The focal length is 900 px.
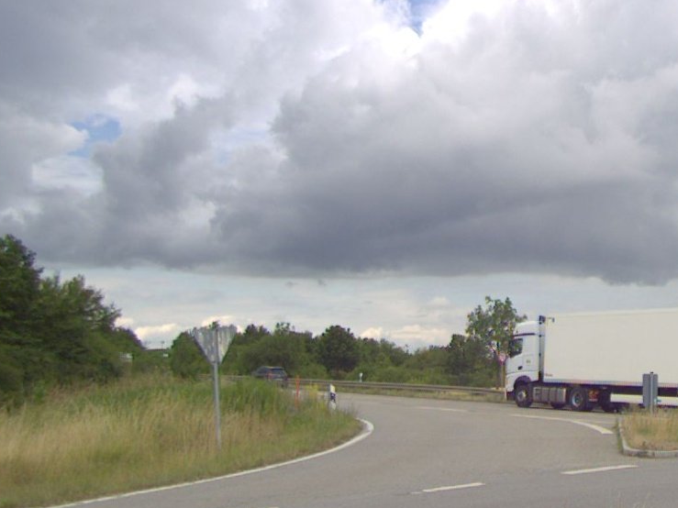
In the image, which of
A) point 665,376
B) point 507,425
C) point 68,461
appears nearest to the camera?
point 68,461

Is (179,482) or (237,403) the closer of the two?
(179,482)

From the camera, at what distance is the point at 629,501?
9102 mm

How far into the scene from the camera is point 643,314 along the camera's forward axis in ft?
108

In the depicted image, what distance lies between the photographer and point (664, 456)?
44.0 feet

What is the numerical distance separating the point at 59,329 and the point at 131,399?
57.2 ft

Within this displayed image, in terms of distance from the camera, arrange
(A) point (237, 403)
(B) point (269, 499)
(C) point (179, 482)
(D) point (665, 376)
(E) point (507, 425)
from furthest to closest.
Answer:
(D) point (665, 376)
(A) point (237, 403)
(E) point (507, 425)
(C) point (179, 482)
(B) point (269, 499)

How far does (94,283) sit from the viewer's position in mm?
40829

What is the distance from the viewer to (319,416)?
73.0 ft

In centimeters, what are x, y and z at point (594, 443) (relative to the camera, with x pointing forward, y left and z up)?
(1563, -460, -327)

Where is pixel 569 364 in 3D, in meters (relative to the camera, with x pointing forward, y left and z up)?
(36.40, -9.55, -4.38)

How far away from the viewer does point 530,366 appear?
38697 mm

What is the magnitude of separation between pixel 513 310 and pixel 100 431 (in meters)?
43.1

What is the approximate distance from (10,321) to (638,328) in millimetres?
23888

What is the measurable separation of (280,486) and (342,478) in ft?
3.34

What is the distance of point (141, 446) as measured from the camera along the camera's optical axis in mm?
16391

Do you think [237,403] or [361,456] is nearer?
[361,456]

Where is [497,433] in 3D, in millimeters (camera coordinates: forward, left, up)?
(18251, -3279, -3556)

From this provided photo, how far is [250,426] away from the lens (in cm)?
2036

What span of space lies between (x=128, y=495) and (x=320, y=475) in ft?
7.90

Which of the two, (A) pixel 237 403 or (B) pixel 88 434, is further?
(A) pixel 237 403

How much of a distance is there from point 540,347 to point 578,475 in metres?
27.4

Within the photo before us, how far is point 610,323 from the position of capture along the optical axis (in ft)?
113
